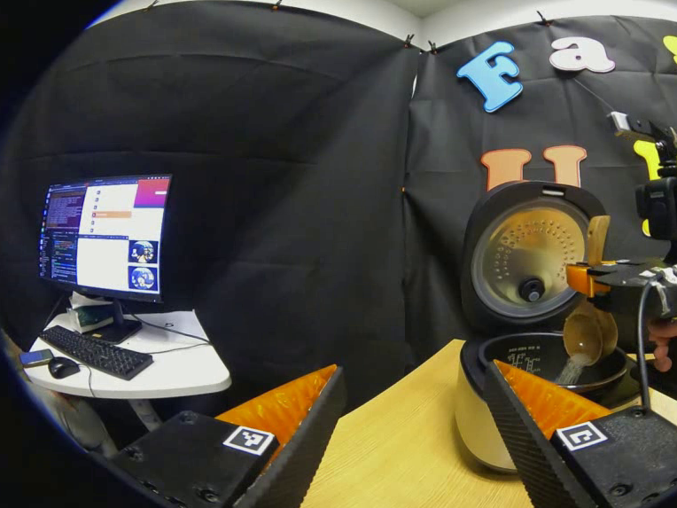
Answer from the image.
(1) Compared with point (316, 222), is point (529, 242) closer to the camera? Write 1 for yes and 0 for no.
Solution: 1
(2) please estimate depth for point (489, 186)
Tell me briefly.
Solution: Approximately 709 mm.
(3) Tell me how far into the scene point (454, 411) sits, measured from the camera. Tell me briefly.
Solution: About 350 mm.
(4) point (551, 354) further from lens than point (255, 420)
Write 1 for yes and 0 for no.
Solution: 1
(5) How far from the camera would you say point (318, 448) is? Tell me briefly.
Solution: Point (318, 448) sits about 93 mm away.
